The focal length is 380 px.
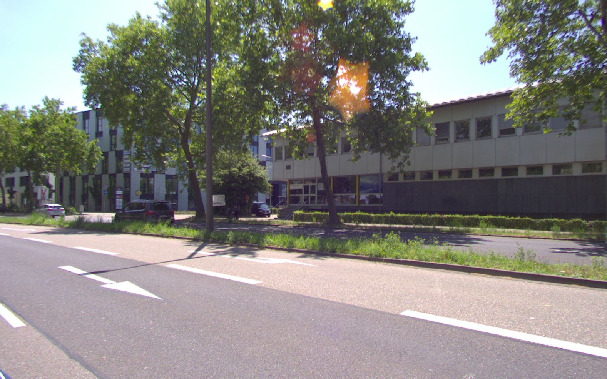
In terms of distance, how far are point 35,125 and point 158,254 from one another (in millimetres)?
50209

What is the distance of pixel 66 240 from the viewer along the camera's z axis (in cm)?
1642

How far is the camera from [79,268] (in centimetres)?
914

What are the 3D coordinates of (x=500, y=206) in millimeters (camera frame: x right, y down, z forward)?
(13408, 1129, 25710)

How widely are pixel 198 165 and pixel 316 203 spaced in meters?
11.8

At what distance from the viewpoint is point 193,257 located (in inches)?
416

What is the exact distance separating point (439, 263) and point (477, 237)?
26.8ft

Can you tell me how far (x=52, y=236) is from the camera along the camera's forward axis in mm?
18799

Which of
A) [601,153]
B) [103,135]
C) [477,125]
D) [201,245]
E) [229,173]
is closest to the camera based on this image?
[201,245]

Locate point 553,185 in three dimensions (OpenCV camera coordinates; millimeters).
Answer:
(15638, -233, 23641)

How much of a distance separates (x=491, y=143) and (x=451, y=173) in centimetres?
477

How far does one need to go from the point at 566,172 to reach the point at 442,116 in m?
8.78

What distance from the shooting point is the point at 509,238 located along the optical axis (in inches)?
584

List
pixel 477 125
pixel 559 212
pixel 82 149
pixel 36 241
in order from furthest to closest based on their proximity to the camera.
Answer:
pixel 82 149
pixel 477 125
pixel 559 212
pixel 36 241

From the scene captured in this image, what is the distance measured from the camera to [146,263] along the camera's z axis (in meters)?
9.48

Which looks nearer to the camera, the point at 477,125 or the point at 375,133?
the point at 375,133

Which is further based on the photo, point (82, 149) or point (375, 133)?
point (82, 149)

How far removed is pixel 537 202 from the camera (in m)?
24.3

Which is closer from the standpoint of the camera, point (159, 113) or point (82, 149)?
point (159, 113)

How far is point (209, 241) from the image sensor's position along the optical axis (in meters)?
14.3

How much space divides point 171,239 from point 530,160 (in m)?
21.9

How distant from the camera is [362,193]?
112ft

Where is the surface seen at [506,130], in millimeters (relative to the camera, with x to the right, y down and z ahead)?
(14323, -4071, 26753)
